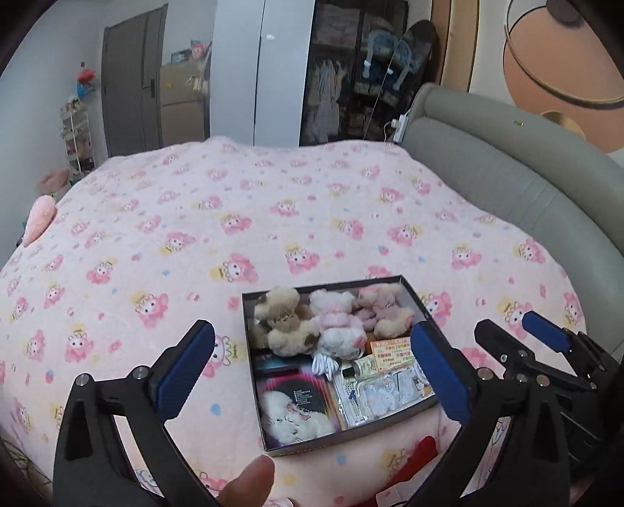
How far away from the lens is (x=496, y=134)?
64.6 cm

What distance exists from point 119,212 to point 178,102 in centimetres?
153.7

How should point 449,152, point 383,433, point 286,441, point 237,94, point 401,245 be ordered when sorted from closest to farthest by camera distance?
point 286,441 → point 383,433 → point 401,245 → point 449,152 → point 237,94

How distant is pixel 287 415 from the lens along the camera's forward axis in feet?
0.80

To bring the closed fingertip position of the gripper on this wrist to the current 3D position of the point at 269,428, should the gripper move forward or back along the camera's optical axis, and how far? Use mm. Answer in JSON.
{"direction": "forward", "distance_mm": 98}

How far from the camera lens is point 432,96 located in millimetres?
1027

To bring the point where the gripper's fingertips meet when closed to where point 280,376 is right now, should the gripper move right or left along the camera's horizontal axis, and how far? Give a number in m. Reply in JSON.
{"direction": "left", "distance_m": 0.044}

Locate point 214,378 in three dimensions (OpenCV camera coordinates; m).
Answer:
(-0.154, 0.199, 0.324)

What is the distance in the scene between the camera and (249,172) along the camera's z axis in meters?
0.87

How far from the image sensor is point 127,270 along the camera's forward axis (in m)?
0.46

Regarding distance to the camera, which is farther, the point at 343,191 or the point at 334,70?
the point at 334,70

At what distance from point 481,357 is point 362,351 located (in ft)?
0.75

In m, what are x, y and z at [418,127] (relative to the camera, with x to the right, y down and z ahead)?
(0.613, -0.722, 1.130)

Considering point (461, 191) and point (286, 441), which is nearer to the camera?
point (286, 441)

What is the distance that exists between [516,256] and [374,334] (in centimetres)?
41.7

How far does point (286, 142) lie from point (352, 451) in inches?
80.67

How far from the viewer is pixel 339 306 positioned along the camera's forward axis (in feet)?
1.16

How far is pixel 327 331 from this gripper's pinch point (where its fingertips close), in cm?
20.5

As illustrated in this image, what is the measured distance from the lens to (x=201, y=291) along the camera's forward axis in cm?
44.8

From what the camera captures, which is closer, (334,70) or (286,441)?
(286,441)

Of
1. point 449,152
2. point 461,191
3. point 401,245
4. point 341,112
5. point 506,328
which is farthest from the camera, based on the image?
point 341,112

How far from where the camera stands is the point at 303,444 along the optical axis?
20.2cm

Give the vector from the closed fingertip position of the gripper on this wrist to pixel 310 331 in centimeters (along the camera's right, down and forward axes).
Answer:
(0.0, 7.2, 18.7)

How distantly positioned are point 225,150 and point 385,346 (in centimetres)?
99.0

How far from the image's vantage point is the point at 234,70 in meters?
1.41

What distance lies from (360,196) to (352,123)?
1432 mm

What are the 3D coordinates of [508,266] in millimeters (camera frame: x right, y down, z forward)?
(460, 30, 415)
